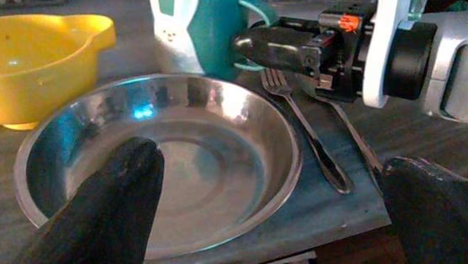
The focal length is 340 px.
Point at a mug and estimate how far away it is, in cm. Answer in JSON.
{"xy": [202, 0], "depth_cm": 22.9}
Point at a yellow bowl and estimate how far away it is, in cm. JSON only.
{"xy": [31, 46], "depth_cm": 27.4}
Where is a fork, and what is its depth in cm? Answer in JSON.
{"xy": [275, 85], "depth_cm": 30.6}
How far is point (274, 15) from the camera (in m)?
0.239
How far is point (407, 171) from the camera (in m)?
0.087
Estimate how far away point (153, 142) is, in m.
0.094
